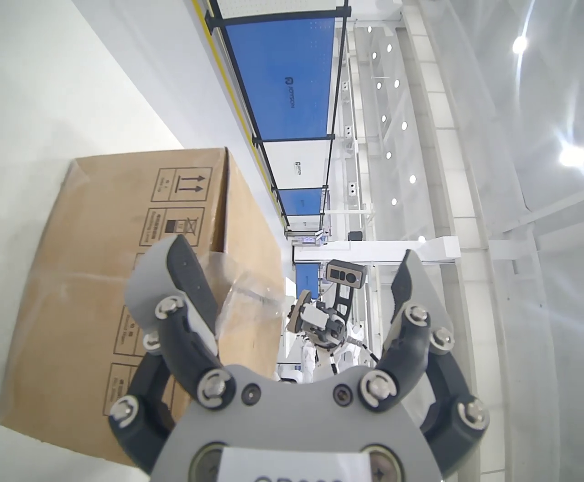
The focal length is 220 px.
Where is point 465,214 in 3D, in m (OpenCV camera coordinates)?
(3.604, -0.576, 4.573)

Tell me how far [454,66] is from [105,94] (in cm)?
692.8

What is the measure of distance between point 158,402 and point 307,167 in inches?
153.81

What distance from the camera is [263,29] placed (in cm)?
179.4

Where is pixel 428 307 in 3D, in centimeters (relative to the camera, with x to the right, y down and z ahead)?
(5.1, 2.6, 8.4)

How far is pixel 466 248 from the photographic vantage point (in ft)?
14.78

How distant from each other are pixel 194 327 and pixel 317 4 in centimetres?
244.5

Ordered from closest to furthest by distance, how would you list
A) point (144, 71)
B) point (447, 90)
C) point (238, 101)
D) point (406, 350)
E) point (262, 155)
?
point (406, 350)
point (144, 71)
point (238, 101)
point (262, 155)
point (447, 90)

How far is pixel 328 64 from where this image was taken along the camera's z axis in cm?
207.4

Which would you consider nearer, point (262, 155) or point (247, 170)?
point (247, 170)

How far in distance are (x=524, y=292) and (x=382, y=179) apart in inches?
178.75

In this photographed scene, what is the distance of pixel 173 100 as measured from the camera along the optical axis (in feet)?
4.48

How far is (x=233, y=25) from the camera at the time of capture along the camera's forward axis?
1.76 meters

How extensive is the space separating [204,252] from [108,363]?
9.8cm

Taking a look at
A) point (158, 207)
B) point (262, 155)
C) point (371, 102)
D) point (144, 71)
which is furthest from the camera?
point (371, 102)

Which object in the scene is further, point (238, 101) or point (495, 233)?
point (495, 233)

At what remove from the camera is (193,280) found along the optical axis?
0.10 metres

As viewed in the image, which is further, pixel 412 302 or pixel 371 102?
pixel 371 102

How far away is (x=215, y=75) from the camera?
191.8cm

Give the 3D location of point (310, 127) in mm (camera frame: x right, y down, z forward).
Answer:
(174, -1520, 2889)

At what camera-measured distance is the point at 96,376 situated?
13.7 cm

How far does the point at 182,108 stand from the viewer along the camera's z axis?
1.46 metres

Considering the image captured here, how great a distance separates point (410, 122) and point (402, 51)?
215.6 cm
